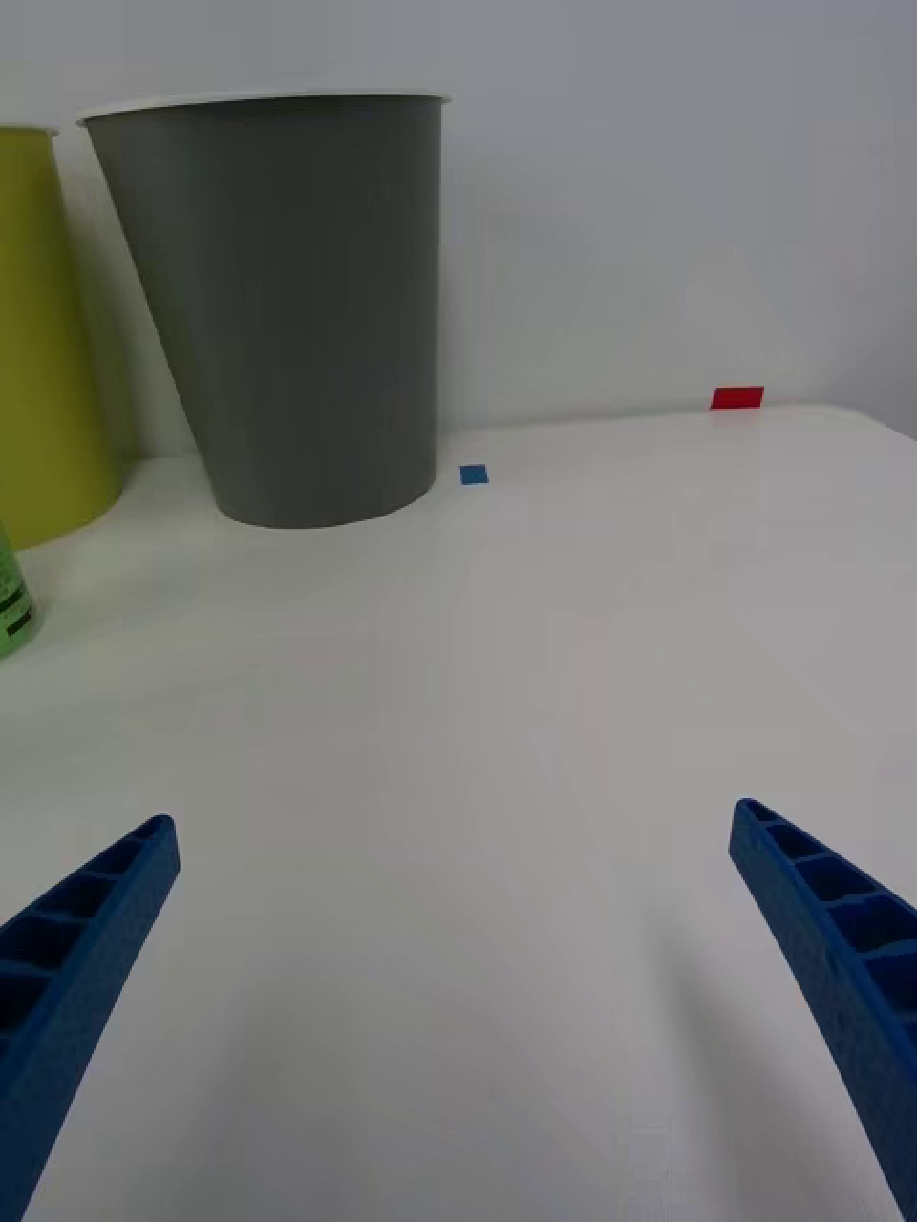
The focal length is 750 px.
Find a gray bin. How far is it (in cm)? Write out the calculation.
Position in the image: (295, 291)
Edge pixels: (262, 97), (275, 526)
Size in the image = √((275 - 262)² + (526 - 97)²) = 429 px
Physical size ≈ 22.9 cm
Distance from the camera = focal length · physical size / size in the image = 750 · 22.9 / 429 = 40.0 cm
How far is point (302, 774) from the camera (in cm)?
28.3
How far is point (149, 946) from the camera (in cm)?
22.3
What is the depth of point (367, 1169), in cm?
17.0
